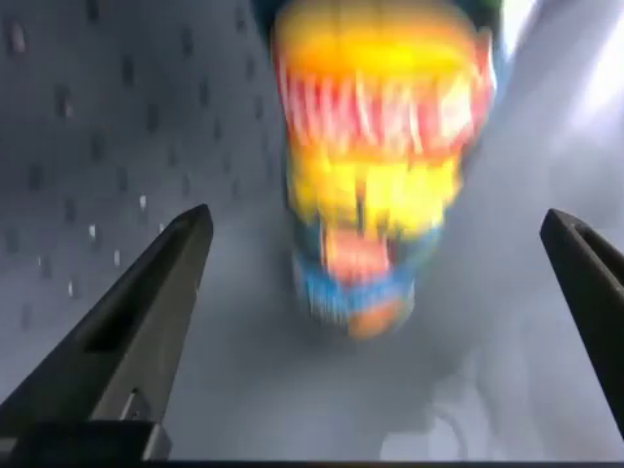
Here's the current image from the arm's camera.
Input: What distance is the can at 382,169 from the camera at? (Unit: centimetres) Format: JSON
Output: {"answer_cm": 10.4}
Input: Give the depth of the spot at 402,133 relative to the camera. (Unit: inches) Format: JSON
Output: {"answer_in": 3.7}
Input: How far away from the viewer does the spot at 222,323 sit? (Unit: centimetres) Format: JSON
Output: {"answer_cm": 23.8}
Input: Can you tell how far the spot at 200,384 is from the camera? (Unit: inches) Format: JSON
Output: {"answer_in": 8.8}
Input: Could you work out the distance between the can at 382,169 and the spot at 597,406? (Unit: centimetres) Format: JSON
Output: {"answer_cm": 17.4}
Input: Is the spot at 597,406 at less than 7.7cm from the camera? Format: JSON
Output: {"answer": false}
